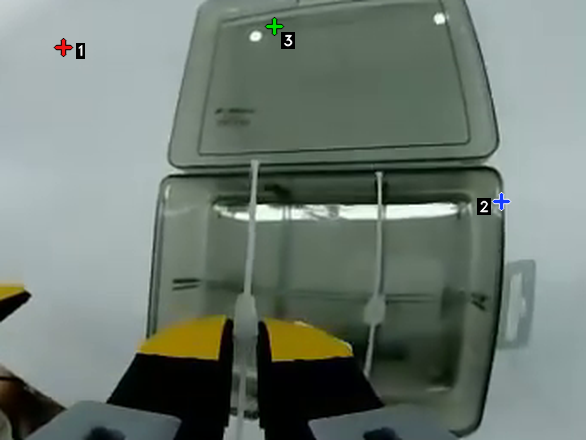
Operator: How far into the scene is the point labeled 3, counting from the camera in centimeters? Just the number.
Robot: 19
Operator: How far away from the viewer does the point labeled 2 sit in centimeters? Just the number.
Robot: 13
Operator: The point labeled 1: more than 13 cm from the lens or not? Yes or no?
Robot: yes
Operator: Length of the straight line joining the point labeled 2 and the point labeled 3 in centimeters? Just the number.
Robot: 16
